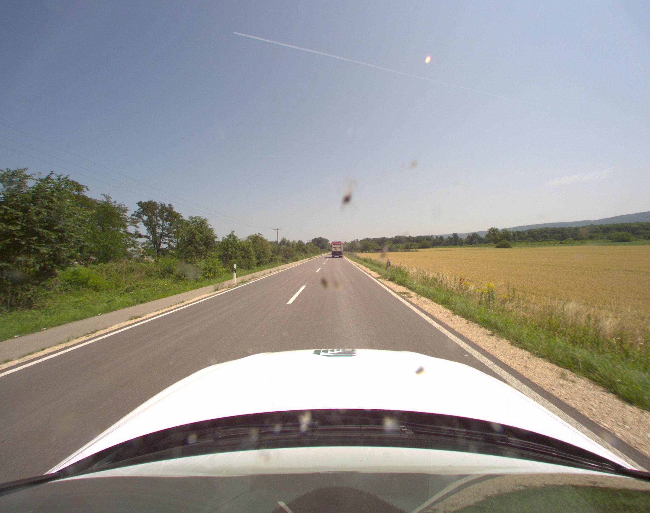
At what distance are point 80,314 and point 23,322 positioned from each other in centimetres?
130

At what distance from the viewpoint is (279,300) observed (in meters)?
8.51

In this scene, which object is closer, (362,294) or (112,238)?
(362,294)

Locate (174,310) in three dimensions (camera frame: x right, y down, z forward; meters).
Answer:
(-4.45, 1.59, 7.97)

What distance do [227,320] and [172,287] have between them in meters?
10.1

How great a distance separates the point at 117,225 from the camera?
39385mm

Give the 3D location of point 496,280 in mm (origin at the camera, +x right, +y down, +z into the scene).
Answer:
(10494, 1435, 15882)

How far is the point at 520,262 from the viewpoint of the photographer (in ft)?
97.1

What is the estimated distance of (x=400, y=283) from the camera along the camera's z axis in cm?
1217

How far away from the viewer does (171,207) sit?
177ft

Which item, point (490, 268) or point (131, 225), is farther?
point (131, 225)

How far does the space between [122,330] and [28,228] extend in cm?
1058

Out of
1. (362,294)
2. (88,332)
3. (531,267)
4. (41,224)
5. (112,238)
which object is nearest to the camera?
(88,332)

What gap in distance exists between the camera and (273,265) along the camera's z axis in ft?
120

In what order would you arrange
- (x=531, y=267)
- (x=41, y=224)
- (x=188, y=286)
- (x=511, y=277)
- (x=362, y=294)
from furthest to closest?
(x=531, y=267)
(x=511, y=277)
(x=188, y=286)
(x=41, y=224)
(x=362, y=294)

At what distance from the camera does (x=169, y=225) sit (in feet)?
170

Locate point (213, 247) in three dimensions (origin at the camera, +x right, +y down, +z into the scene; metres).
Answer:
(-11.59, -0.90, 27.60)

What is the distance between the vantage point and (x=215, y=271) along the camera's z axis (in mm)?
19690

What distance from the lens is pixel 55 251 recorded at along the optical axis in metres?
13.4

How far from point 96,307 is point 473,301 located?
1324cm

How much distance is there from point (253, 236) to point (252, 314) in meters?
30.4

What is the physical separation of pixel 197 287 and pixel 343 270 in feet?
32.7

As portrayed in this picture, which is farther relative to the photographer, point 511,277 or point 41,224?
point 511,277
